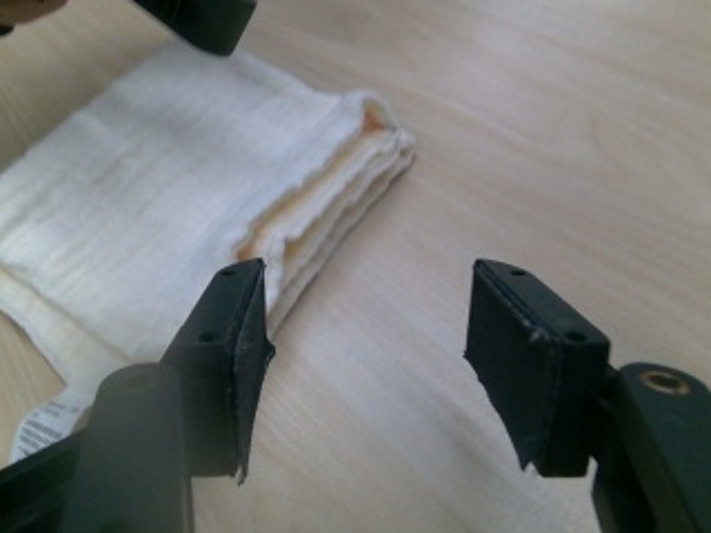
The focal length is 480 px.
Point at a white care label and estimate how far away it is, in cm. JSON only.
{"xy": [49, 423], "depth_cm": 14.2}
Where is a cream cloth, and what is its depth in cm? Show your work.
Pixel: (216, 165)
Edge pixels: (28, 332), (337, 96)
Span in pixels = √((337 - 28)² + (332 - 96)²) = 389 px
Actual span ≈ 16.1 cm
Depth = focal length × actual span / span in pixels = 480 × 16.1 / 389 = 19.9 cm
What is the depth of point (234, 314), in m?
0.081
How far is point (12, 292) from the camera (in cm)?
19.4
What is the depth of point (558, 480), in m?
0.124
